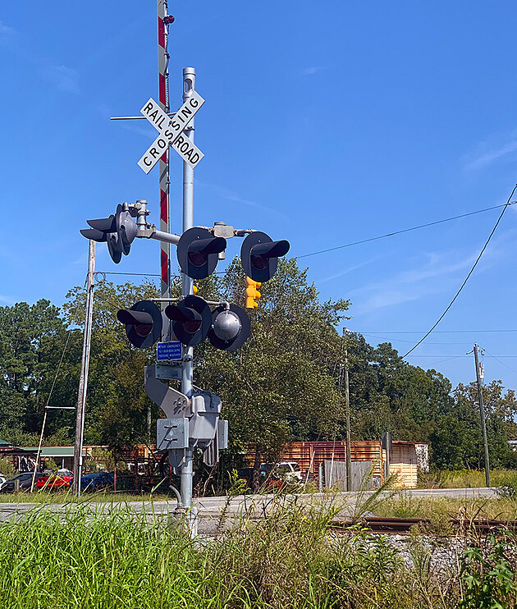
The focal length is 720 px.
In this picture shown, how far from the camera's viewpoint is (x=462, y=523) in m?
5.73

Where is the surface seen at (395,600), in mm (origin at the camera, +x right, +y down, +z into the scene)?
(994, 2153, 5230)

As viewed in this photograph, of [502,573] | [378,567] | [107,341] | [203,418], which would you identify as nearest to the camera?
[502,573]

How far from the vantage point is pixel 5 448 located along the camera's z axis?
5238 centimetres

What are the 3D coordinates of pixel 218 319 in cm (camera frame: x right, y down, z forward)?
(-46, 18, 832)

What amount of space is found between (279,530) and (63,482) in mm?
4260

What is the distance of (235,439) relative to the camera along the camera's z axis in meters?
29.8

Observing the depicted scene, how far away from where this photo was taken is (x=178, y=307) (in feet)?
26.2

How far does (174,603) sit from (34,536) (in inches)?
78.3

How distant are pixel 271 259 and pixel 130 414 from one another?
24865mm

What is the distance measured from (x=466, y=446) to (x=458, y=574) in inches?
2037

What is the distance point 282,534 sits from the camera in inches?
252

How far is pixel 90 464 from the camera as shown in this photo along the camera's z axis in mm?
39594

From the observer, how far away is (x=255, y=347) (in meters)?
30.3

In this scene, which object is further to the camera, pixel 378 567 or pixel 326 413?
pixel 326 413

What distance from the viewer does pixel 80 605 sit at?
492cm

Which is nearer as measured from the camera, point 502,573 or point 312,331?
point 502,573

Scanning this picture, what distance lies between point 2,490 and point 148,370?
31.8m

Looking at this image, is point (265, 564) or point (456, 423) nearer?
point (265, 564)

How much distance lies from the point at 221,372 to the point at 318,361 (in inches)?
239

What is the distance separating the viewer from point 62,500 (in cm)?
808

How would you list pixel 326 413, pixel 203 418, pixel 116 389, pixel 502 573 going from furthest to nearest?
pixel 116 389
pixel 326 413
pixel 203 418
pixel 502 573

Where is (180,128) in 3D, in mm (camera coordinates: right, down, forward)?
(-982, -2206, 9008)
